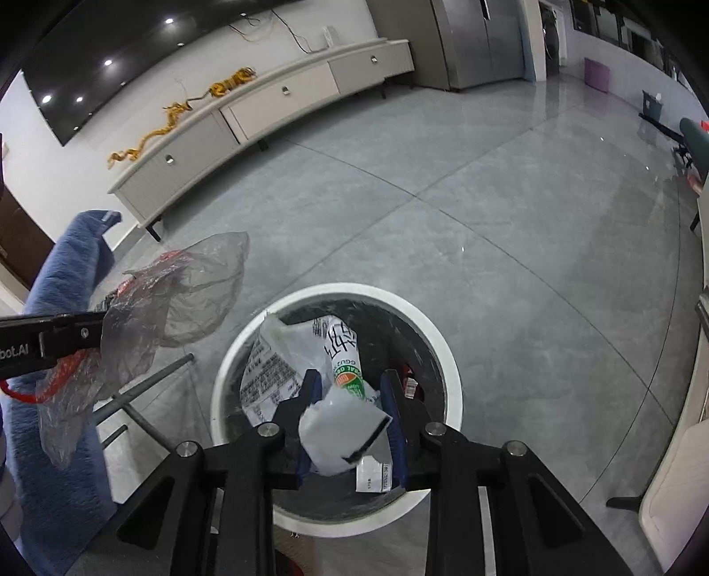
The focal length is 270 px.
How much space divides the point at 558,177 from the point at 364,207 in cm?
69.0

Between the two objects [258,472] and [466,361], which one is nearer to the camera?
[258,472]

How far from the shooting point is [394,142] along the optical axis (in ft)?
3.085

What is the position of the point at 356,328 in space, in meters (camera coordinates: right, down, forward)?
(0.007, 0.023, 0.317)

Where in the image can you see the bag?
(177, 293)

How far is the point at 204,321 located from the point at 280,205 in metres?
0.879

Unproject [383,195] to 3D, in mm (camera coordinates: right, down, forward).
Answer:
(100, -343, 772)

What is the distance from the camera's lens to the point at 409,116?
3.498 feet

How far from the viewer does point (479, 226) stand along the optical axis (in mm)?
618

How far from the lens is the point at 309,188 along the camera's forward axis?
899 mm

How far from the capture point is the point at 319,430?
75mm

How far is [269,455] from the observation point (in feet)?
0.231

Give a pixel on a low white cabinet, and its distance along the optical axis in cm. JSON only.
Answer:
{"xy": [266, 102], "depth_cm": 98.8}

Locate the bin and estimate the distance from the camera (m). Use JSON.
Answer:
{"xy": [222, 377], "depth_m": 0.270}

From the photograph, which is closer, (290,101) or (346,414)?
(346,414)

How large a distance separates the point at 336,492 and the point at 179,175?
135.6cm

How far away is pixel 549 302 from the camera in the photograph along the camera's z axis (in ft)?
1.545

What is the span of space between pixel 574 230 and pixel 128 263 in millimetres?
1960

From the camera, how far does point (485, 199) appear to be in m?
0.663

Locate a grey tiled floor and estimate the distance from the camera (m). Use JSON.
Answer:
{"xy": [488, 213], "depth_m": 0.634}

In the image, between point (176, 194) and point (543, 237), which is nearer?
point (543, 237)
